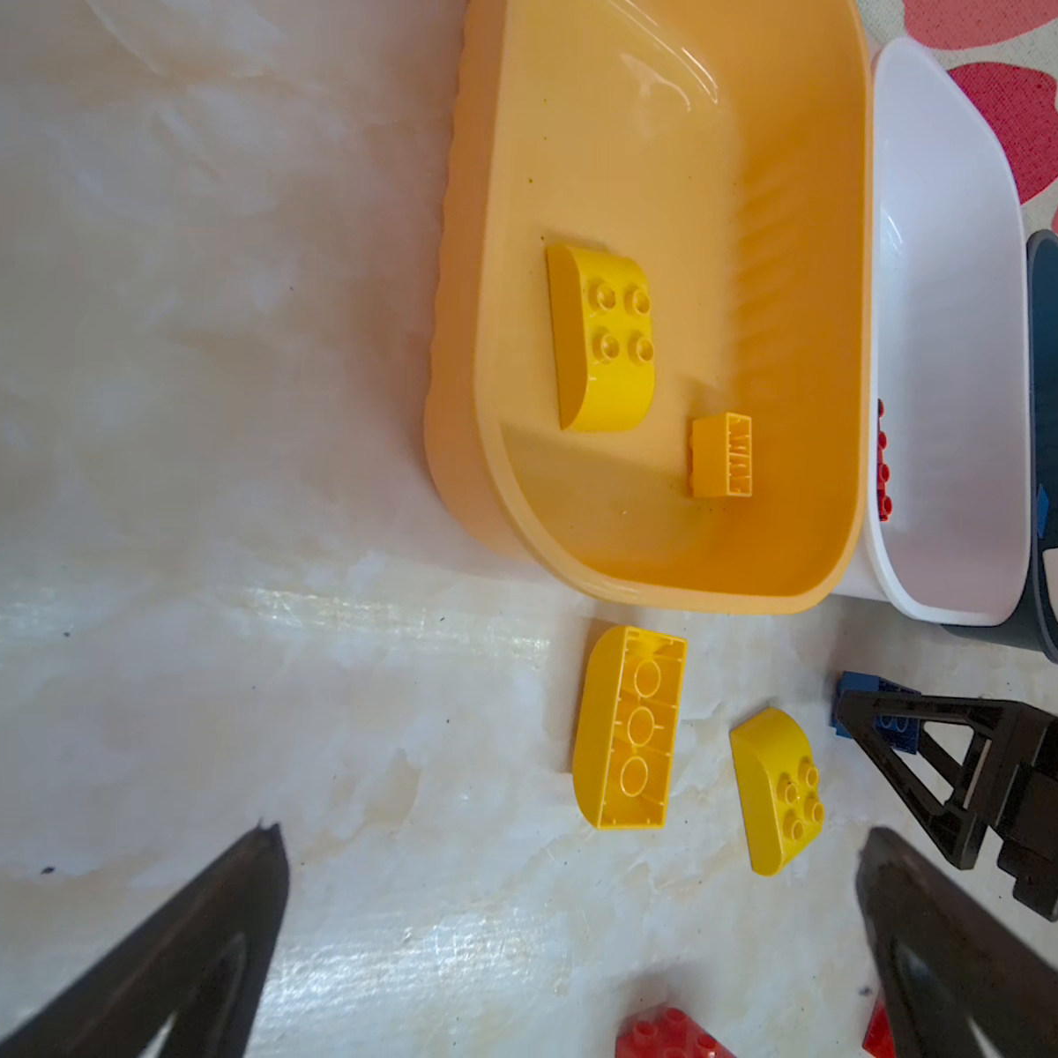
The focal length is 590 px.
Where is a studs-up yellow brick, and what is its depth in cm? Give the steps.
Location: (597, 284)
Endpoints: (554, 340), (651, 332)
Size in pixels = sqrt((651 - 554)^2 + (340 - 332)^2) = 97 px
Real size ≈ 3.6 cm
Depth = focal length * real size / size in pixels = 590 * 3.6 / 97 = 21.9 cm
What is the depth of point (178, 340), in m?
0.157
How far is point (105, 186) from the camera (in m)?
0.149
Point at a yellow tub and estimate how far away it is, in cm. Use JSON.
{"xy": [662, 130], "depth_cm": 26.0}
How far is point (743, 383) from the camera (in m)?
0.267
